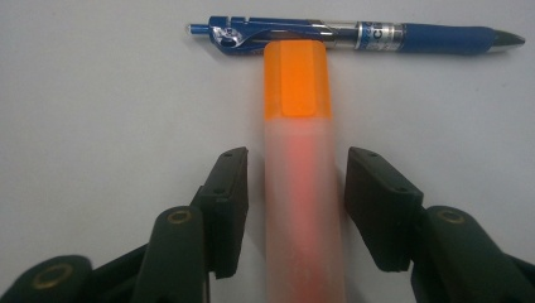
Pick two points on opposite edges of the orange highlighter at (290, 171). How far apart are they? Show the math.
Real size ≈ 2.2 cm
Opposite edges: (265, 173), (334, 170)
Size in the image = √((334 - 265)² + (173 - 170)²) = 69 px
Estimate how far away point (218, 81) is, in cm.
12.2
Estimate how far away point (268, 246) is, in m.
0.084
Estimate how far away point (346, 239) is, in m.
0.099
